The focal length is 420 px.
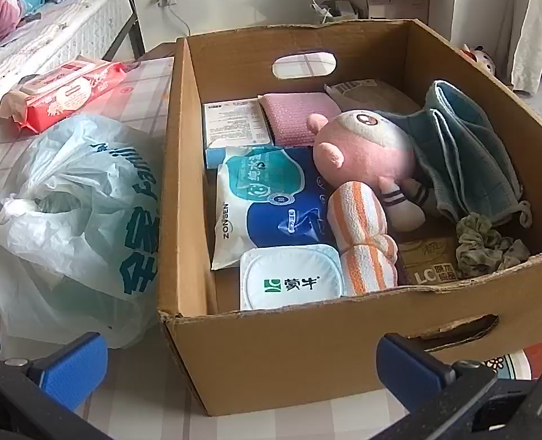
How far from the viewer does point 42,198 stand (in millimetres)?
274

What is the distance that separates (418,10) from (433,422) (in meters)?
1.879

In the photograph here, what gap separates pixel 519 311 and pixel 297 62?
0.377 meters

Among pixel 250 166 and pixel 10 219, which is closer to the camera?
pixel 10 219

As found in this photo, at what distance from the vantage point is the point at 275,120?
17.45 inches

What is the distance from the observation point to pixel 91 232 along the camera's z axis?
0.246 metres

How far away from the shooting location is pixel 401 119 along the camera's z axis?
371mm

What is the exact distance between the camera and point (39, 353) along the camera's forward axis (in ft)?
0.842

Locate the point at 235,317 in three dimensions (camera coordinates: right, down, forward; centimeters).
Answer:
(-1.5, 4.1, 17.4)

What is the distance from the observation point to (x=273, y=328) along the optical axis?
0.600 feet

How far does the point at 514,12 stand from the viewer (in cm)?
132.8

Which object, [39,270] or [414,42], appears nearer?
[39,270]

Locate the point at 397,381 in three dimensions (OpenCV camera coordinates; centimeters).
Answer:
(3.5, 4.3, 10.5)

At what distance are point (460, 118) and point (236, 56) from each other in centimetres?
26.0

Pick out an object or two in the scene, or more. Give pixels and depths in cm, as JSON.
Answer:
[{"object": "cardboard box", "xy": [320, 346], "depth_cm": 19.9}]

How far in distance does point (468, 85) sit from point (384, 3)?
4.756 feet

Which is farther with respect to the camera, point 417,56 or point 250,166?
point 417,56

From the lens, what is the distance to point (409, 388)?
0.324ft
